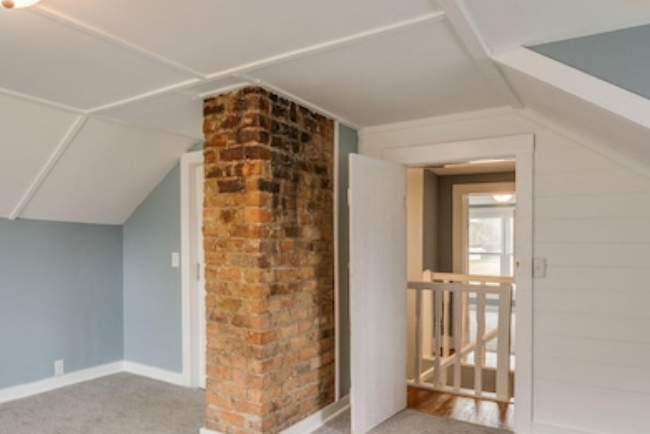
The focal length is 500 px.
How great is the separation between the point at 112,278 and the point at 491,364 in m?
4.73

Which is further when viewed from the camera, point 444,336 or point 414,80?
point 444,336

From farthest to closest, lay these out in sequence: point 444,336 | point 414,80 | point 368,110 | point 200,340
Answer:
1. point 444,336
2. point 200,340
3. point 368,110
4. point 414,80

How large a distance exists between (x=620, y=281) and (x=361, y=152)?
1834 mm

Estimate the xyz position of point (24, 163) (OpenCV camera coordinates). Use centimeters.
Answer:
(-209, -37, 326)

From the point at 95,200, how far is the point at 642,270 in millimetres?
3825

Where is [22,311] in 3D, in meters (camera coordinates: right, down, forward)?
(-2.41, 0.75, 3.65)

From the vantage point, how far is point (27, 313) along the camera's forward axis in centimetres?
368

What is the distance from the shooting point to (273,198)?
288cm

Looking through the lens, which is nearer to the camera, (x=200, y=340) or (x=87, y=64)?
(x=87, y=64)

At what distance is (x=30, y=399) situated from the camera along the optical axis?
352cm

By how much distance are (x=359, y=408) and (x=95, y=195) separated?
2.67m

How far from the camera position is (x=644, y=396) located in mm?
2997

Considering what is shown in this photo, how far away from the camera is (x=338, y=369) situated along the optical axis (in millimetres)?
3567

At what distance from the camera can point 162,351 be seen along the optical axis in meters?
4.22

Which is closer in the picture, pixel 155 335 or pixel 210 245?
pixel 210 245

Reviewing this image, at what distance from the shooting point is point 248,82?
275 centimetres

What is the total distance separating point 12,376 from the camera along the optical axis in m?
3.55

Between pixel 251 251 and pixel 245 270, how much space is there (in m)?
0.11

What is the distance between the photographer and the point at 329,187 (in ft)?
11.7

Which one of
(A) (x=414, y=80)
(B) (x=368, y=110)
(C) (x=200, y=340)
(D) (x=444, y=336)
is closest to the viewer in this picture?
(A) (x=414, y=80)

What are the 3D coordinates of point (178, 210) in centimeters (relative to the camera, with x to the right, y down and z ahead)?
(-128, -5, 421)

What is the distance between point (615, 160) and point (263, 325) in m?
2.20
